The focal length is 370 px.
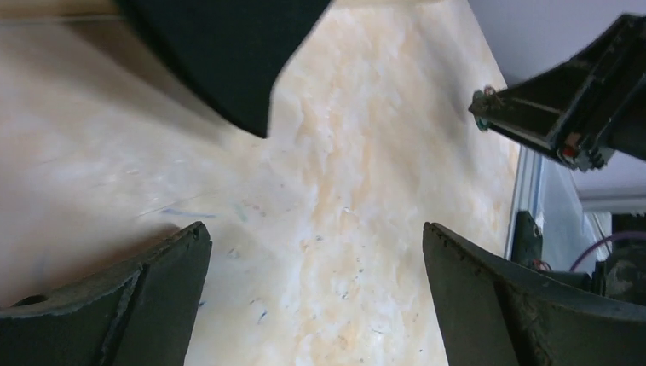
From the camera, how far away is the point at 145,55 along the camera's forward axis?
0.491 ft

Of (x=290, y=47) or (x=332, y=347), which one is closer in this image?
(x=290, y=47)

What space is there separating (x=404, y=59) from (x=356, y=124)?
0.299ft

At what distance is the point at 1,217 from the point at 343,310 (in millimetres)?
168

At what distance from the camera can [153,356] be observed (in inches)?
3.84

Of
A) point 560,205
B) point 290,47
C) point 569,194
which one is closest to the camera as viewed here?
point 290,47

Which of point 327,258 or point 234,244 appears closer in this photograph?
point 234,244

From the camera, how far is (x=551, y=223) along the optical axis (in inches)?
21.48

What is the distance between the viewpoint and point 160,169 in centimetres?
15.0

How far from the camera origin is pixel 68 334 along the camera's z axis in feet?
0.209

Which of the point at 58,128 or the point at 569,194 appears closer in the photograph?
the point at 58,128

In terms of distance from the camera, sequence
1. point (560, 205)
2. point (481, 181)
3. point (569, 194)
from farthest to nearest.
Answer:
point (569, 194)
point (560, 205)
point (481, 181)

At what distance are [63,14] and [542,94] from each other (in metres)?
0.310

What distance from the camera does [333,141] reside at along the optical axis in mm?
227

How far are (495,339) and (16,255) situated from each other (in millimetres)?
143

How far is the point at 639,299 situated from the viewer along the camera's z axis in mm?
316

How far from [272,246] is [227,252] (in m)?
0.026

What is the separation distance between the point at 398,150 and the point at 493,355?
199mm

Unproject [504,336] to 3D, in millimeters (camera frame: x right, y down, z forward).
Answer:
(42, 36, 86)

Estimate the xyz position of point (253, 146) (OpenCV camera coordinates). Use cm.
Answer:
(-3.5, -1.8, 18.4)

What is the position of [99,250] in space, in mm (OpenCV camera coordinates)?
(-81, 24, 131)

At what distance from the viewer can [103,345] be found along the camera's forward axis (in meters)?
0.074

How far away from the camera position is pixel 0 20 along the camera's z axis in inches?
4.54
